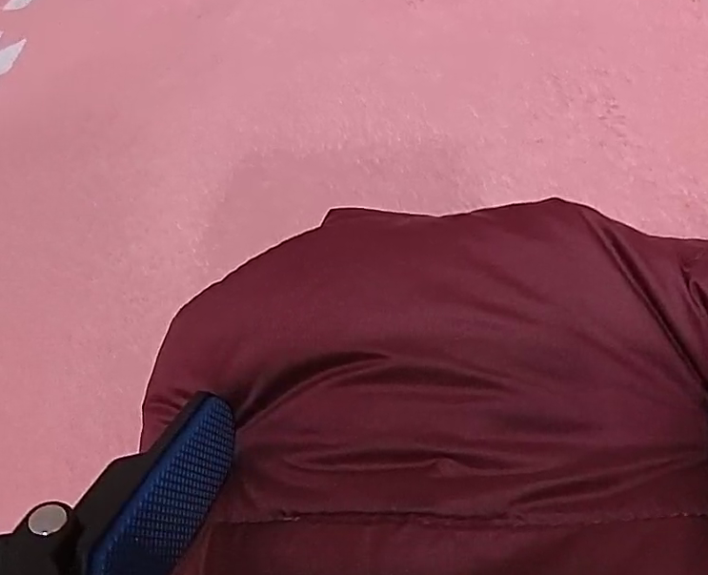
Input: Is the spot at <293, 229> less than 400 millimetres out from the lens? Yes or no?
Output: yes
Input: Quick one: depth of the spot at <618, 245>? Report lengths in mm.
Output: 108 millimetres
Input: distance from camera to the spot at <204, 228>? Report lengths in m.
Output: 0.227 metres
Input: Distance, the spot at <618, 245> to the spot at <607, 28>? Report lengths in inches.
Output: 6.8 inches
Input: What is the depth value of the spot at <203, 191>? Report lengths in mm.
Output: 239 millimetres
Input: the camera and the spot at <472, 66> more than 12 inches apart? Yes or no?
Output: no
